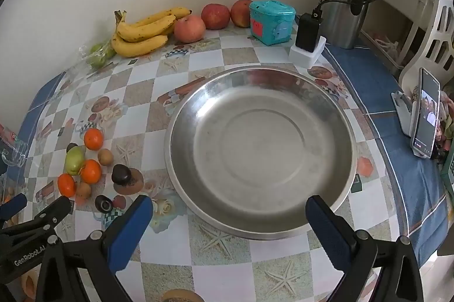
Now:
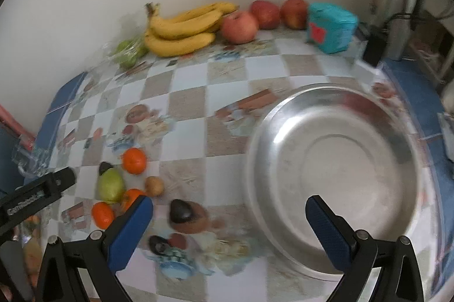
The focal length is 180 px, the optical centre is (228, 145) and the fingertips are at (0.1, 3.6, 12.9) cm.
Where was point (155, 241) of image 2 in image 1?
[101, 200]
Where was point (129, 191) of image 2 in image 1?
[85, 160]
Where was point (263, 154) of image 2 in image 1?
[184, 126]
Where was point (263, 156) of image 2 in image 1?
[184, 128]
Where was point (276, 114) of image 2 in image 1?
[199, 93]
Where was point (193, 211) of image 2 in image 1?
[131, 175]
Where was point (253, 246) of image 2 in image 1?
[177, 204]
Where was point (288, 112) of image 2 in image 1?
[212, 91]
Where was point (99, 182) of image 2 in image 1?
[66, 159]
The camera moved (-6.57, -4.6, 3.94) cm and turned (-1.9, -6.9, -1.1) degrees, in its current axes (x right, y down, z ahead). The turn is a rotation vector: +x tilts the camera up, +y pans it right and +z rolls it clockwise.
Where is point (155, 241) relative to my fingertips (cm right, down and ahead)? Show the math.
Match in image 1: (101, 200)
Lens distortion: too large to triangulate
Depth ≈ 16.8 cm
Right of the camera ≈ -8.1 cm
Down from the camera ≈ 10.8 cm
Offset = (right, down, depth) - fingertips = (-8.1, 10.8, 16.8) - (0.1, 3.6, 12.9) = (-8.2, 7.2, 3.9) cm
If I closed now, would that point be between the fingertips? no
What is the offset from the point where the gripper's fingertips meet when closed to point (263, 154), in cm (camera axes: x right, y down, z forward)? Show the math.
Match in image 1: (184, 126)
Lens distortion: small
Without the rotation = (184, 126) rotated by (1.9, 6.9, 1.1) degrees = (207, 120)
Parallax in x = 207 - 263 = -56 px
Pixels from centre = 207 - 228 = -21 px
Depth = (focal length * move right - pixels from centre * move ahead) / parallax = (180 * (-6.57) - (-21) * 3.94) / (-56) = (-1182.6 - (-82.74)) / (-56) = -1099.86 / (-56) = 19.6 cm
Right of the camera = (x - centre x) * depth / focal length = (263 - 228) * 19.6 / 180 = 3.8 cm
Down from the camera = (y - centre y) * depth / focal length = (154 - 145) * 19.6 / 180 = 1.0 cm
Offset = (right, down, depth) - fingertips = (3.8, 1.0, 19.6) - (0.1, 3.6, 12.9) = (3.7, -2.6, 6.7) cm
If I closed now, would that point be between the fingertips? no
